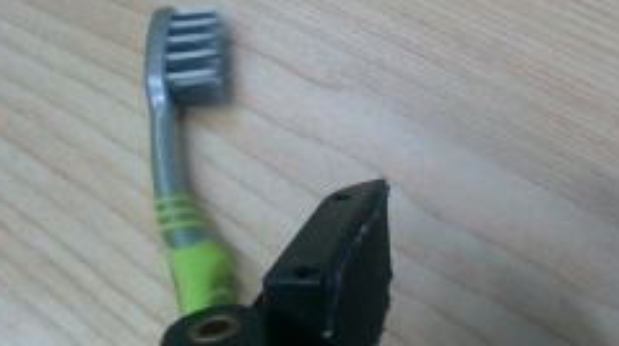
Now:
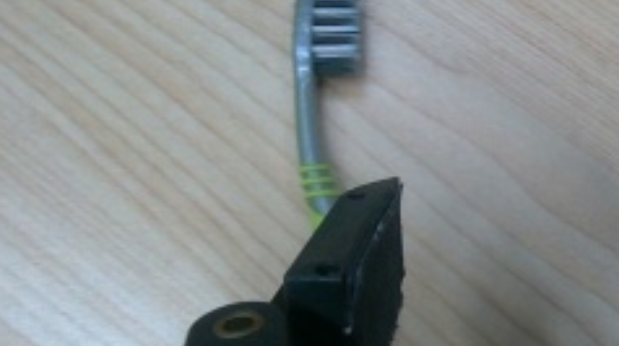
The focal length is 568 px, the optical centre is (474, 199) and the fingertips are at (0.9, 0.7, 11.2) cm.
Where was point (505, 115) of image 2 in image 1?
[387, 125]
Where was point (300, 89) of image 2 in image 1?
[155, 119]
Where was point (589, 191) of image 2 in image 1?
[481, 192]
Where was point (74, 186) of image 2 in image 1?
out of view
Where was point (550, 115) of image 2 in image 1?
[434, 120]
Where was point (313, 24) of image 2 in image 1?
[167, 52]
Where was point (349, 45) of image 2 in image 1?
[208, 69]
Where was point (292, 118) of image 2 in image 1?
[149, 151]
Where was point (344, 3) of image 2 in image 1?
[202, 29]
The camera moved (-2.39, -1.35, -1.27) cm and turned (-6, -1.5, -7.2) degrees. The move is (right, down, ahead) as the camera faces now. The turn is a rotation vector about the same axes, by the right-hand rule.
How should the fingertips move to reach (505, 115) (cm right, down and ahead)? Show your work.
Same point in image 1: (387, 125)
Lens distortion: small
With the camera's turn undone = (387, 125) rotated by (6, 1.5, 7.2) degrees = (414, 54)
Shift in x = 414 - 505 = -91 px
Pixels from centre = 414 - 474 = -60 px
Depth = (focal length · move right - pixels from centre · move ahead) / shift = (568 · (-2.39) - (-60) · (-1.27)) / (-91) = (-1357.52 - 76.2) / (-91) = -1433.72 / (-91) = 15.8 cm
Right of the camera = (x - centre x) · depth / focal length = (505 - 474) · 15.8 / 568 = 0.9 cm
Down from the camera = (y - centre y) · depth / focal length = (115 - 199) · 15.8 / 568 = -2.3 cm
Offset = (right, down, depth) - fingertips = (0.9, -2.3, 15.8) - (0.9, 0.7, 11.2) = (0.0, -3.0, 4.6) cm
Between the fingers? no
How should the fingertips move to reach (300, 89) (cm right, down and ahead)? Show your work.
Same point in image 1: (155, 119)
Lens distortion: small
With the camera's turn undone = (155, 119) rotated by (6, 1.5, 7.2) degrees = (183, 20)
Shift in x = 183 - 300 = -117 px
Pixels from centre = 183 - 474 = -291 px
Depth = (focal length · move right - pixels from centre · move ahead) / shift = (568 · (-2.39) - (-291) · (-1.27)) / (-117) = (-1357.52 - 369.57) / (-117) = -1727.09 / (-117) = 14.8 cm
Right of the camera = (x - centre x) · depth / focal length = (300 - 474) · 14.8 / 568 = -4.5 cm
Down from the camera = (y - centre y) · depth / focal length = (89 - 199) · 14.8 / 568 = -2.9 cm
Offset = (right, down, depth) - fingertips = (-4.5, -2.9, 14.8) - (0.9, 0.7, 11.2) = (-5.4, -3.6, 3.6) cm
Between the fingers? no
